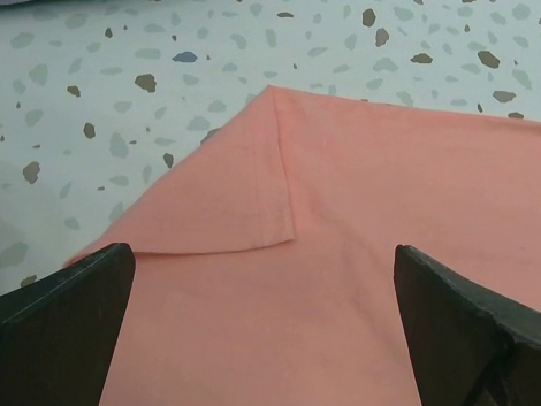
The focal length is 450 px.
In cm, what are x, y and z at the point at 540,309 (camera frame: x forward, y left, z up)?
(31.6, -19.4, -7.7)

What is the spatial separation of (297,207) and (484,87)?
19.7cm

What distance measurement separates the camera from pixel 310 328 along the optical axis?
0.30 metres

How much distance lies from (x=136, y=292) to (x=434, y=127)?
260mm

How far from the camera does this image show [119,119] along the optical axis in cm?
34.7

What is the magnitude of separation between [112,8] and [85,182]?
0.16 m

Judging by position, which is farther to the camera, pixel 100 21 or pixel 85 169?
pixel 100 21

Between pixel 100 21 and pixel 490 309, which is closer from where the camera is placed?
pixel 490 309

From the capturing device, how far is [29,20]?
371 millimetres

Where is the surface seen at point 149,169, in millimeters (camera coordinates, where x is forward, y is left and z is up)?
(336, 90, 25)

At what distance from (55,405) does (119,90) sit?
295 mm

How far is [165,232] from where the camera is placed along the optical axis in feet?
1.02

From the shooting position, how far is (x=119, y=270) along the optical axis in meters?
0.14

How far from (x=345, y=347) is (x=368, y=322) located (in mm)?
23

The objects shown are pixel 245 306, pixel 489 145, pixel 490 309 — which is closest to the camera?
pixel 490 309

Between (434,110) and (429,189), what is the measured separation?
70 mm

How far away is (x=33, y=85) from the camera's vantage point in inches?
13.87

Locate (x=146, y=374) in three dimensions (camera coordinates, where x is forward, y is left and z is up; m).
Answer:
(0.292, 0.079, -0.109)

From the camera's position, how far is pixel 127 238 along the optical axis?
30.6cm

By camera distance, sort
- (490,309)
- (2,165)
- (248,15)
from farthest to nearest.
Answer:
1. (248,15)
2. (2,165)
3. (490,309)

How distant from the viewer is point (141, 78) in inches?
14.13

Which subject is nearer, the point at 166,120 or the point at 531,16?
the point at 166,120

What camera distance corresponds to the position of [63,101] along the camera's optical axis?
349 millimetres
